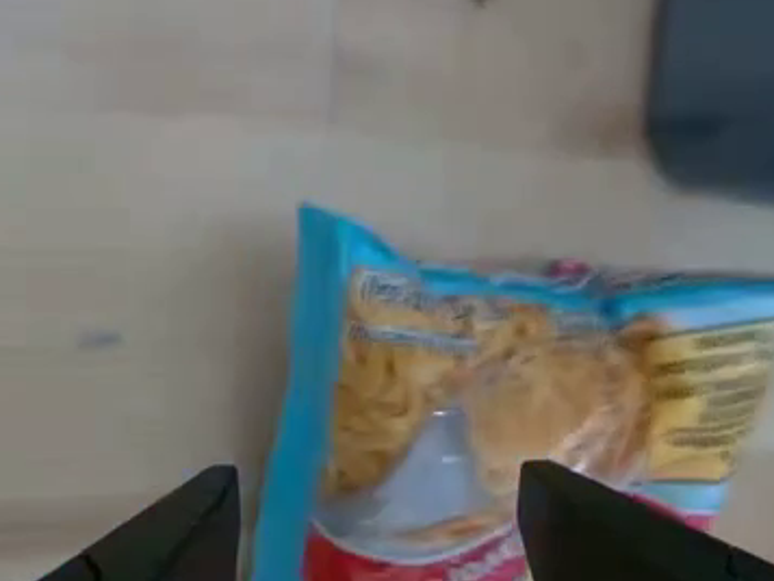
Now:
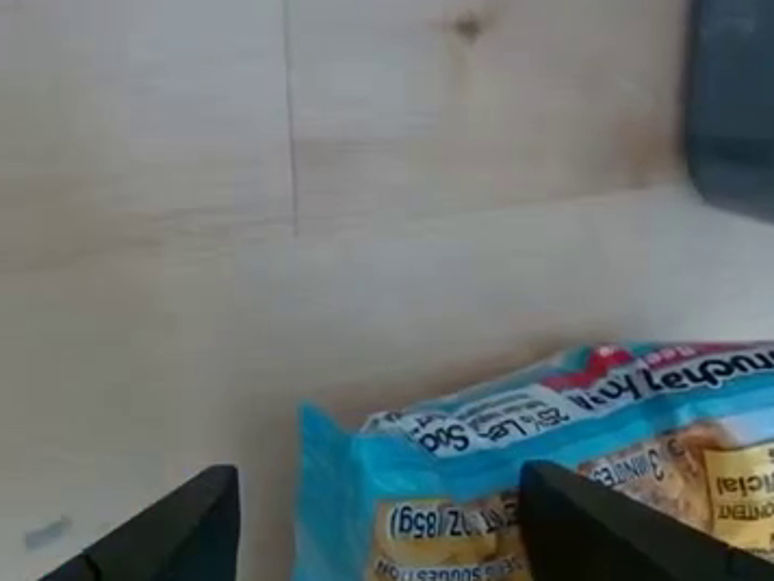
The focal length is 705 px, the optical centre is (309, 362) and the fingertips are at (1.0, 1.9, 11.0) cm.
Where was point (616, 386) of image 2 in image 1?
[572, 281]
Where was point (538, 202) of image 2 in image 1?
[520, 150]
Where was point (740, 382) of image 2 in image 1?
[676, 287]
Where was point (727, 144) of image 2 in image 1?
[679, 120]
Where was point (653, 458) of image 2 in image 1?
[596, 337]
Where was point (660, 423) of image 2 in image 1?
[608, 319]
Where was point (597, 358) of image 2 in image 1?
[560, 267]
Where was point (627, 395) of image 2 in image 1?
[578, 285]
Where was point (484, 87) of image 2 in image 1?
[484, 47]
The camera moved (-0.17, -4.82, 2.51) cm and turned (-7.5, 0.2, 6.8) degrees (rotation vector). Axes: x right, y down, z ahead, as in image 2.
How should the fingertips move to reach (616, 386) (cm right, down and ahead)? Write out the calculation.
In image 1: (572, 281)
Lens distortion: small
Corrected for the turn = (572, 281) rotated by (7.5, -0.2, -6.8) degrees = (559, 154)
Shift in y = 154 - 386 = -232 px
Pixels from centre = 154 - 362 = -208 px
Depth = (focal length * move down - pixels from centre * move ahead) / shift = (705 * (-4.82) - (-208) * 2.51) / (-232) = (-3398.1 - (-522.08)) / (-232) = -2876.02 / (-232) = 12.4 cm
Right of the camera = (x - centre x) * depth / focal length = (616 - 309) * 12.4 / 705 = 5.4 cm
Down from the camera = (y - centre y) * depth / focal length = (386 - 362) * 12.4 / 705 = 0.4 cm
Offset = (right, down, depth) - fingertips = (5.4, 0.4, 12.4) - (1.0, 1.9, 11.0) = (4.4, -1.5, 1.4) cm
Between the fingers? no
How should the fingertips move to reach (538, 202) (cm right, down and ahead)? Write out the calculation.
In image 1: (520, 150)
Lens distortion: small
Corrected for the turn = (520, 150) rotated by (7.5, -0.2, -6.8) degrees = (495, 20)
Shift in y = 20 - 202 = -182 px
Pixels from centre = 20 - 362 = -342 px
Depth = (focal length * move down - pixels from centre * move ahead) / shift = (705 * (-4.82) - (-342) * 2.51) / (-182) = (-3398.1 - (-858.42)) / (-182) = -2539.68 / (-182) = 14.0 cm
Right of the camera = (x - centre x) * depth / focal length = (538 - 309) * 14.0 / 705 = 4.5 cm
Down from the camera = (y - centre y) * depth / focal length = (202 - 362) * 14.0 / 705 = -3.2 cm
Offset = (right, down, depth) - fingertips = (4.5, -3.2, 14.0) - (1.0, 1.9, 11.0) = (3.5, -5.1, 3.0) cm
Between the fingers? no
